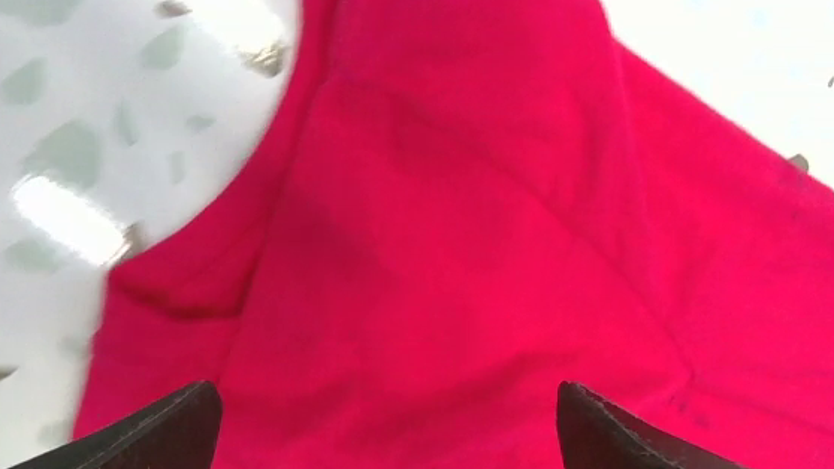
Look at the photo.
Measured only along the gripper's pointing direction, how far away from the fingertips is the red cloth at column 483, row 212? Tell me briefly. The red cloth: 10.4 centimetres.
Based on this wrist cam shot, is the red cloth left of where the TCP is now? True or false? false
